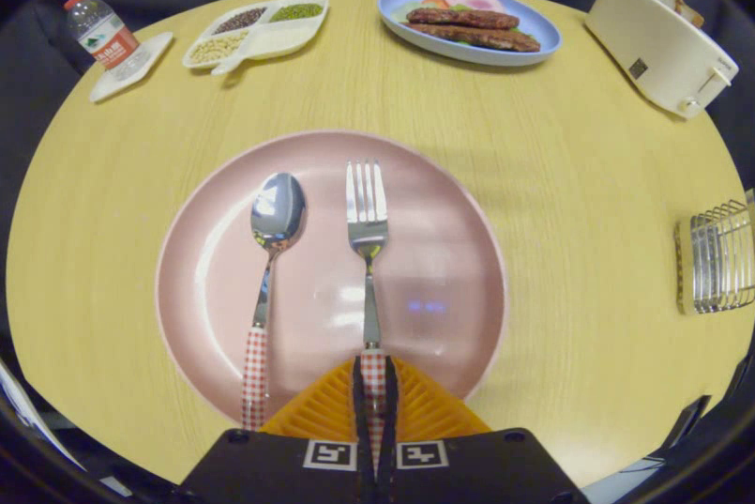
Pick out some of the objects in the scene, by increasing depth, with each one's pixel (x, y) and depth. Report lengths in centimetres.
pink plate: [440, 282], 16.9 cm
silver spoon: [279, 207], 17.2 cm
grilled meat: [492, 38], 20.6 cm
grilled meat: [474, 18], 20.9 cm

